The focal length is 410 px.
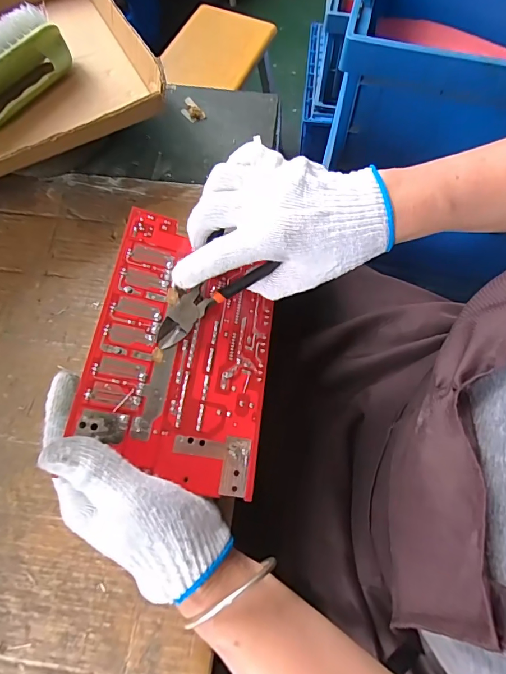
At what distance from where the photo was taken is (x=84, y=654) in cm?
29.9

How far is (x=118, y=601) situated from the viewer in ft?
1.013

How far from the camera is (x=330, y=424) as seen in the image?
0.451 metres

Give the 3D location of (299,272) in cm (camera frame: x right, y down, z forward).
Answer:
(3.3, -4.8, 29.0)

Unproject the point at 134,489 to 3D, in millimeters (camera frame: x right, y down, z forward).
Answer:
(-68, 85, 251)

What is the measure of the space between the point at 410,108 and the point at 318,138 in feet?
2.086

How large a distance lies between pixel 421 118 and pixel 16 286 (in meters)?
0.508

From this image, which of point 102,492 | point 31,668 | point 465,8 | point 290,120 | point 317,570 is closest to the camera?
point 102,492

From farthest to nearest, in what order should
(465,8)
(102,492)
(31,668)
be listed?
(465,8)
(31,668)
(102,492)

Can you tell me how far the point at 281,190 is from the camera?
0.863 feet

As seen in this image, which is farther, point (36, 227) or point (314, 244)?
point (36, 227)

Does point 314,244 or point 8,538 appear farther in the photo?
point 8,538

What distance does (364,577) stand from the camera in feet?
1.260

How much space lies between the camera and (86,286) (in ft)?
1.261

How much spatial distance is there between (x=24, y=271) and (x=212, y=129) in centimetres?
24.9

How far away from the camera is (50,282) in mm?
386

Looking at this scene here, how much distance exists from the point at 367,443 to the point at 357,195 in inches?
10.52

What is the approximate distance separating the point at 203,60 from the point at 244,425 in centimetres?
106.3

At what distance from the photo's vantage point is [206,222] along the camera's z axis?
28.2 cm

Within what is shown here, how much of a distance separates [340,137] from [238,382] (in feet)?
1.386

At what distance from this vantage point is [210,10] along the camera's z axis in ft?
3.096

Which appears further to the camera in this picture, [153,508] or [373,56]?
[373,56]

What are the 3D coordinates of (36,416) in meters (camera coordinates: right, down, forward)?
(-0.176, 0.061, 0.349)
